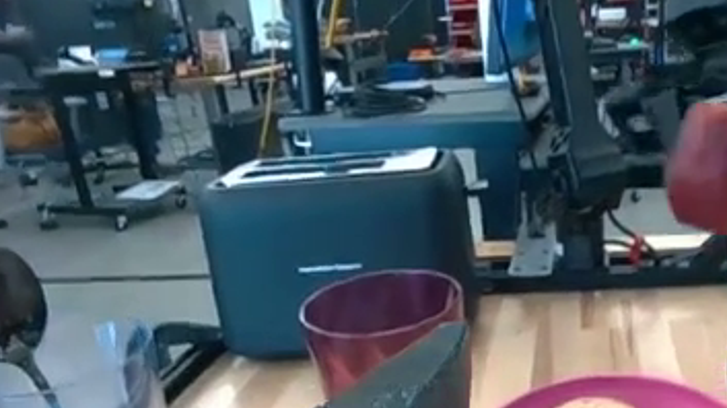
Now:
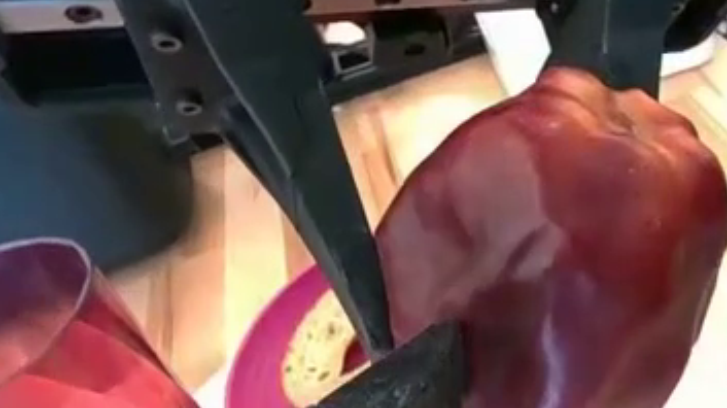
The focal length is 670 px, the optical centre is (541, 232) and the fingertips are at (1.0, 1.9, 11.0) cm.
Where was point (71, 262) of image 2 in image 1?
[442, 285]
